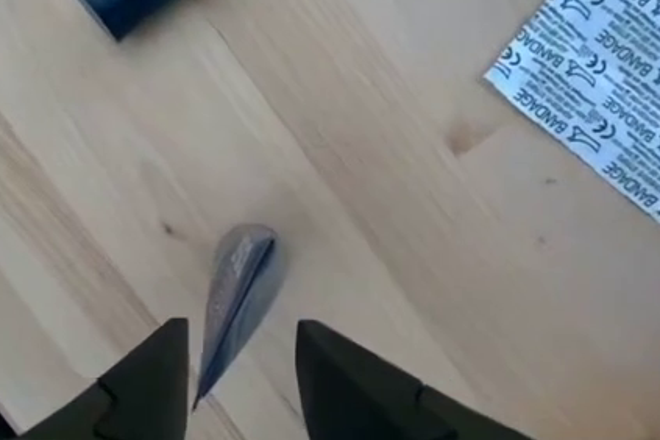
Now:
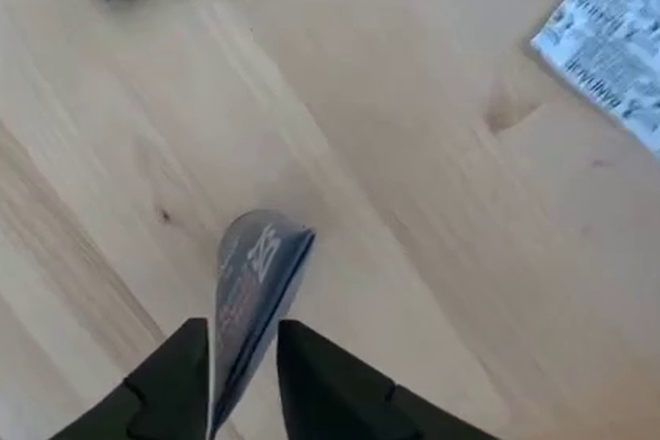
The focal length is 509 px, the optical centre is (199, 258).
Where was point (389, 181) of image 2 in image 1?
[364, 198]
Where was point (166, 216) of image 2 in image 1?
[167, 229]
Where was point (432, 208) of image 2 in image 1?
[403, 221]
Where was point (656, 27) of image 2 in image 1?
[592, 64]
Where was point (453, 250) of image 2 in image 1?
[422, 258]
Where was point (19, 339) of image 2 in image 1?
[38, 338]
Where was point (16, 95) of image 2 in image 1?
[38, 124]
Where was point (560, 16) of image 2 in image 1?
[509, 54]
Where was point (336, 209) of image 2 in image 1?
[317, 223]
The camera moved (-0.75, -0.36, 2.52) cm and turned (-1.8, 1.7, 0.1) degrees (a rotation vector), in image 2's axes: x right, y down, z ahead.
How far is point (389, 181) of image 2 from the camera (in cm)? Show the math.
Same point in image 1: (364, 198)
Lens distortion: small
Without the rotation = (364, 198) rotated by (1.8, -1.7, -0.1) degrees = (348, 182)
Parallax in x = 348 − 389 = -41 px
Pixels from centre = 348 − 199 = 149 px
Depth = (focal length × move right − pixels from centre × move ahead) ÷ parallax = (509 × (-0.75) − 149 × 2.52) ÷ (-41) = (-381.75 − 375.48) ÷ (-41) = -757.23 ÷ (-41) = 18.5 cm
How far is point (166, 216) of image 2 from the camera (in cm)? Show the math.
Same point in image 1: (167, 229)
Lens distortion: small
Without the rotation = (167, 229) rotated by (1.8, -1.7, -0.1) degrees = (152, 213)
Parallax in x = 152 − 166 = -14 px
Pixels from centre = 152 − 199 = -47 px
Depth = (focal length × move right − pixels from centre × move ahead) ÷ parallax = (509 × (-0.75) − (-47) × 2.52) ÷ (-14) = (-381.75 − (-118.44)) ÷ (-14) = -263.31 ÷ (-14) = 18.8 cm
